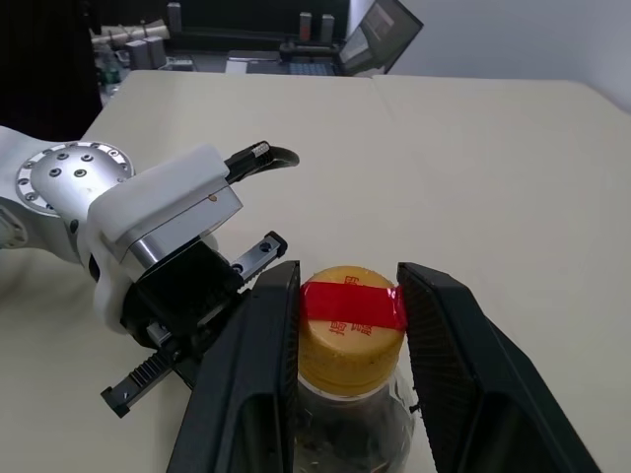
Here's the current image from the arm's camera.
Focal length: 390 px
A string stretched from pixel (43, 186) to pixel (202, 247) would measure 11.2 cm.
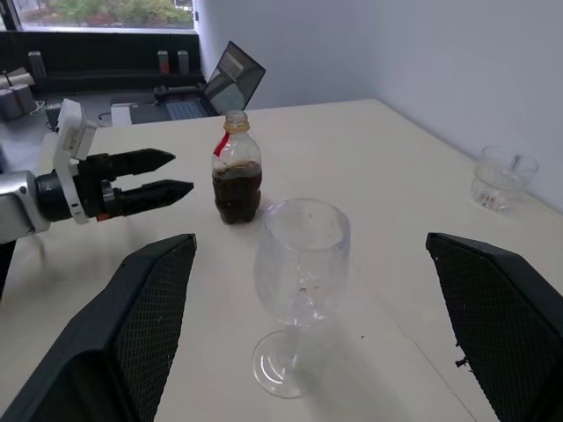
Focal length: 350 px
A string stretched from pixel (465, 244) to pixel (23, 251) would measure 49.5 cm.
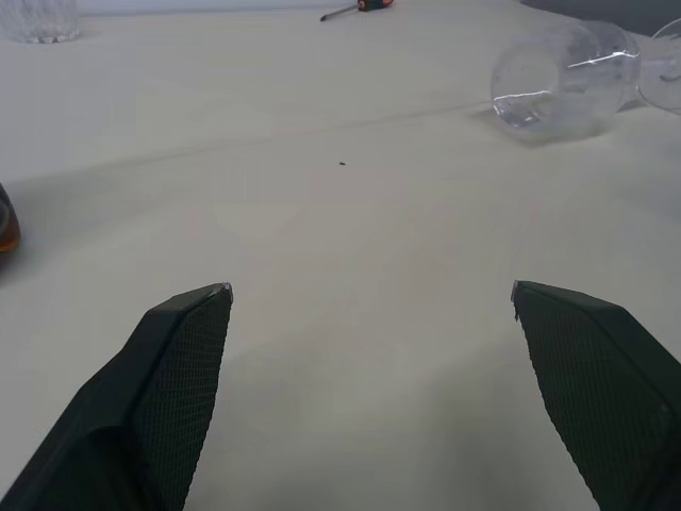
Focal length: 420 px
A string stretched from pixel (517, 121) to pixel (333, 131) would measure 13.3 cm.
